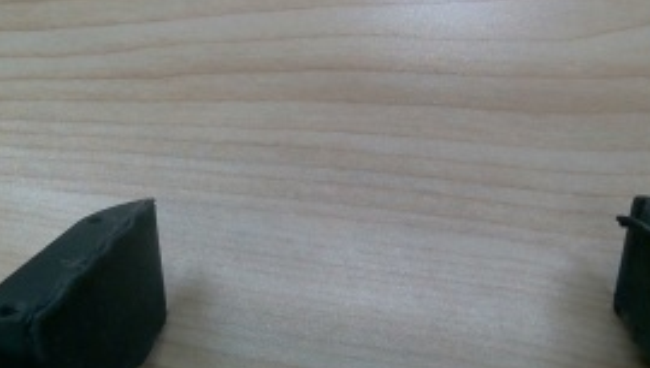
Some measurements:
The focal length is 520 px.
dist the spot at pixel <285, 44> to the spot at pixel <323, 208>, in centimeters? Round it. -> 5 centimeters.
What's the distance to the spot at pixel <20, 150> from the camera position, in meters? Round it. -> 0.13 meters.
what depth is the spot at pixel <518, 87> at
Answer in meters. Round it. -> 0.13 meters.
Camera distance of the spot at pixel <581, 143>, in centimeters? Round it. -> 12 centimeters.
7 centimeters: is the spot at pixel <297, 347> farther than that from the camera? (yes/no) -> Yes.
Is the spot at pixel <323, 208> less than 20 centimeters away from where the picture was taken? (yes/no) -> Yes.
